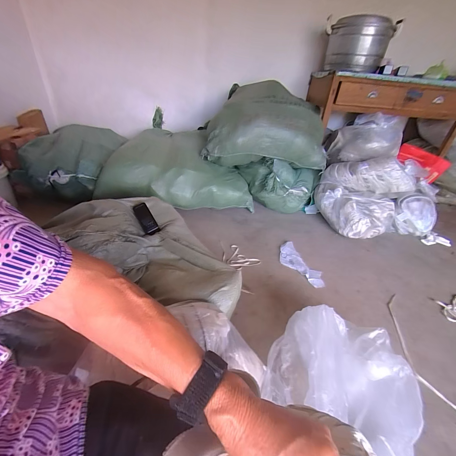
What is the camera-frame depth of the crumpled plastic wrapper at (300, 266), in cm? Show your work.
Edges: (281, 244), (323, 287)
Physical span parallel to the image plane ≈ 28.6 cm
Span in pixels = sqrt((323 - 281)^2 + (287 - 244)^2) = 60 px
Focal length ≈ 230 px
Depth = focal length * physical span / span in pixels = 230 * 28.6 / 60 = 109.6 cm
